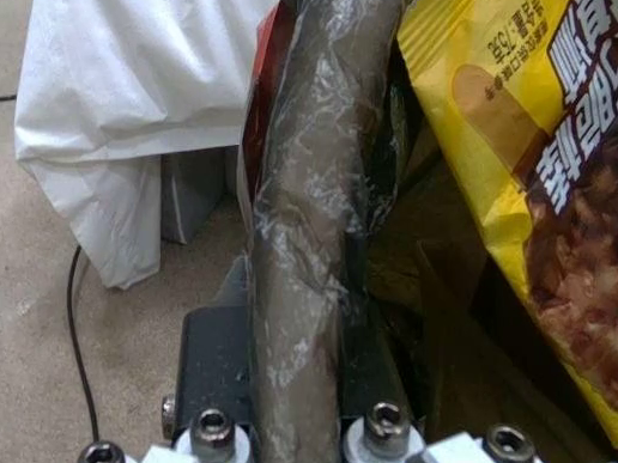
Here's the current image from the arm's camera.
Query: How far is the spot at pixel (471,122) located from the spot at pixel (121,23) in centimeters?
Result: About 30.2 cm, straight-line.
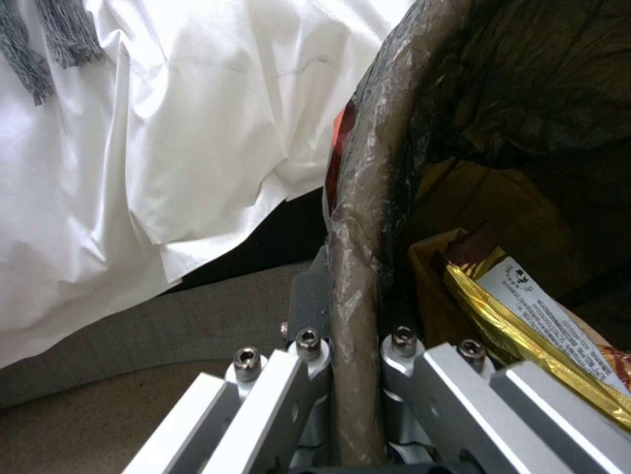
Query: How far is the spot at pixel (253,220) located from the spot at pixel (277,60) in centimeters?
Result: About 10.5 cm, straight-line.
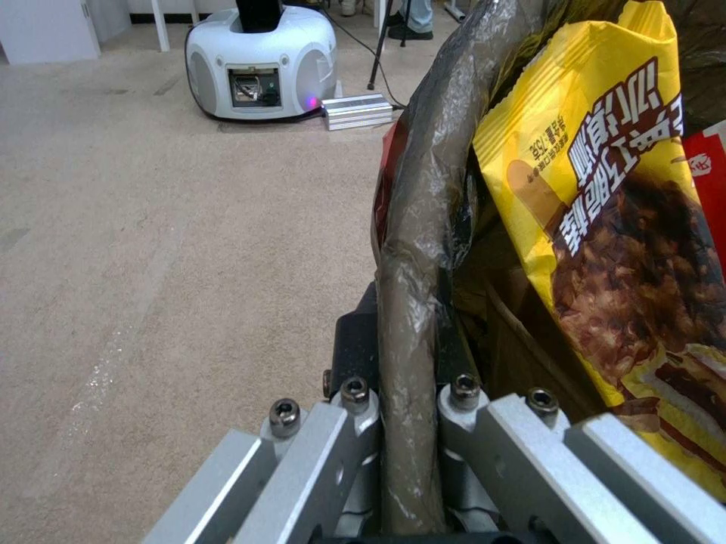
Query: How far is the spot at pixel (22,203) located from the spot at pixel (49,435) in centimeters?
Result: About 56.5 cm, straight-line.
